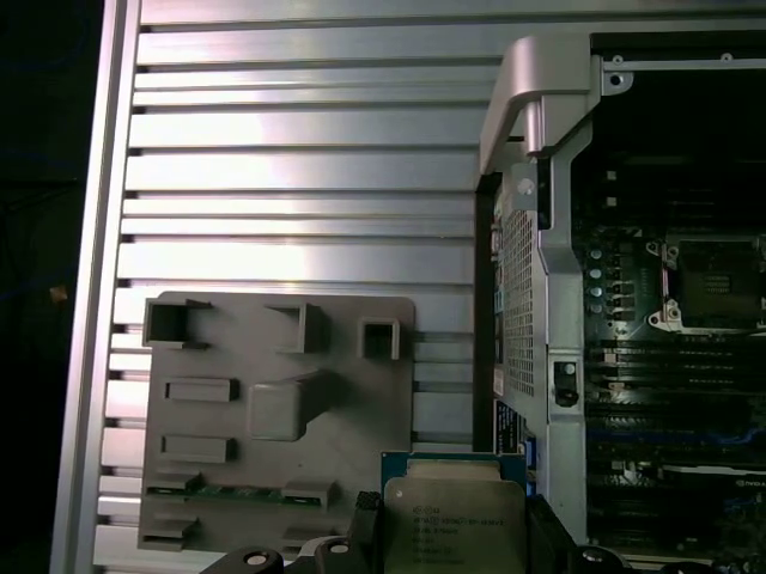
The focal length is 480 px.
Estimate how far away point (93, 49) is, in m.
1.34
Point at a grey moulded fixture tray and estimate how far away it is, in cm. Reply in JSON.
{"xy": [280, 394], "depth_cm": 24.1}
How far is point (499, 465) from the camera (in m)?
0.16
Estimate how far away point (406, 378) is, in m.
0.37
